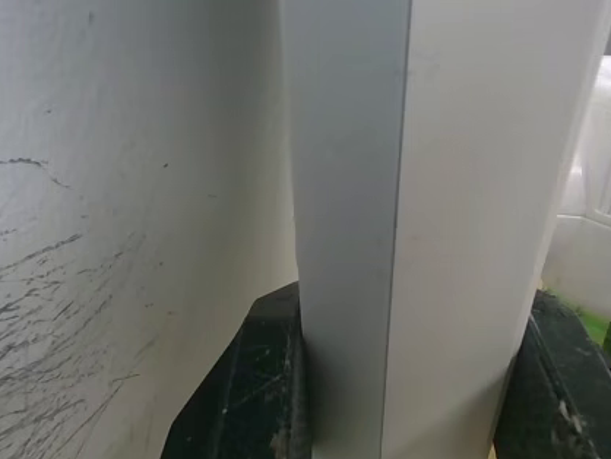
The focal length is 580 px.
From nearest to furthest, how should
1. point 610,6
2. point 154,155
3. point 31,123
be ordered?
point 610,6 → point 31,123 → point 154,155

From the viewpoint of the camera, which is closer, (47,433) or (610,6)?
(610,6)

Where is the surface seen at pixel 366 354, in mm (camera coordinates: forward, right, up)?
(68, 7, -15)

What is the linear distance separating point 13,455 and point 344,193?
77 mm

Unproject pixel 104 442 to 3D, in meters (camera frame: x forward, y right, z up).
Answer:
(0.130, -0.045, -0.048)

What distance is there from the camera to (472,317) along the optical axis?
0.213ft

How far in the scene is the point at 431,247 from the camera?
6.1cm

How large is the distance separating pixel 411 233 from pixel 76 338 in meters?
0.074

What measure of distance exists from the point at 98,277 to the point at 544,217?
0.083m

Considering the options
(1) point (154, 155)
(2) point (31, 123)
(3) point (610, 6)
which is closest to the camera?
(3) point (610, 6)

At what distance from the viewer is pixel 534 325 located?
0.230 feet

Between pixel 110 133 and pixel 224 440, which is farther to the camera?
pixel 110 133

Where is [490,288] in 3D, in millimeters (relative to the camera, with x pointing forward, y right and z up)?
(63, 20, -7)

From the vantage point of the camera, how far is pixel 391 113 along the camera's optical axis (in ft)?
0.184

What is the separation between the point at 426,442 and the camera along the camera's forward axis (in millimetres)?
76

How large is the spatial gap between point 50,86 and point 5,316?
0.113 feet

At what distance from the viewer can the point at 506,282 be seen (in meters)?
0.063

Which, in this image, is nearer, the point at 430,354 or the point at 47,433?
the point at 430,354

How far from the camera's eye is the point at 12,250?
0.285 ft

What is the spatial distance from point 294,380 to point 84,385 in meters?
0.066

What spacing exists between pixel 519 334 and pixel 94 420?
9.4 cm

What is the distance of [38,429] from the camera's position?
10.4 cm

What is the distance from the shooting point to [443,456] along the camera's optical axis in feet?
0.254
